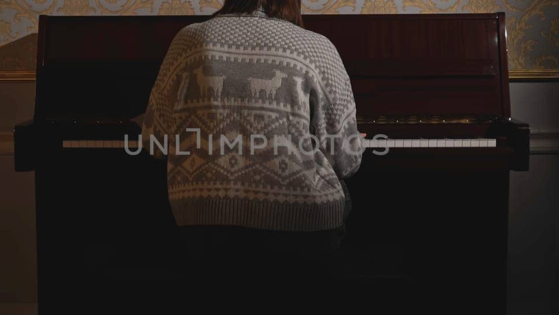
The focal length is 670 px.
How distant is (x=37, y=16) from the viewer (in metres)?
2.37

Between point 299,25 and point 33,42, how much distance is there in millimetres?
1323

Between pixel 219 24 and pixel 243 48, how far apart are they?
0.25 ft

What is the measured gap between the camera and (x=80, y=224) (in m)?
2.05

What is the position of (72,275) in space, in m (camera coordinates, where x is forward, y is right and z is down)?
(2.06, -0.64, 0.36)

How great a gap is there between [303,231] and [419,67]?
0.91 metres

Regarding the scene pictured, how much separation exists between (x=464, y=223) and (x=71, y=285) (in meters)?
1.24

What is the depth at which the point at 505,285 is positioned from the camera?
2154mm

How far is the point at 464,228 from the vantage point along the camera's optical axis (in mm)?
2119

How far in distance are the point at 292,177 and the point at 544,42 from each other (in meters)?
1.50

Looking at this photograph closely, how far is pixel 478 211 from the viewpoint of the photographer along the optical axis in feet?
6.90

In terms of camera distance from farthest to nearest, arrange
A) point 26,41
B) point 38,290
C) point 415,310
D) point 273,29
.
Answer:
point 26,41 > point 38,290 > point 415,310 > point 273,29

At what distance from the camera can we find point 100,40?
6.88ft

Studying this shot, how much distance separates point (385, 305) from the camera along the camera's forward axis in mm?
2068

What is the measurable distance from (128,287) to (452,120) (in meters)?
1.03

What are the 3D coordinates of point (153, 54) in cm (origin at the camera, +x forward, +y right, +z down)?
(208, -40, -32)

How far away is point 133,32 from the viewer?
210 centimetres

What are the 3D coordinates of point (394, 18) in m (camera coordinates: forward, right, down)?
(2.12, 0.36, -0.44)

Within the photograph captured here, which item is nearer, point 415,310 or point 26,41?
point 415,310

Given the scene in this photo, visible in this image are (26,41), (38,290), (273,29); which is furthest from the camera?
(26,41)

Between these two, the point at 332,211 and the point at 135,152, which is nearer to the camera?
the point at 332,211

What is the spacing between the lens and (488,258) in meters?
2.12

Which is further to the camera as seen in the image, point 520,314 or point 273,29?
point 520,314
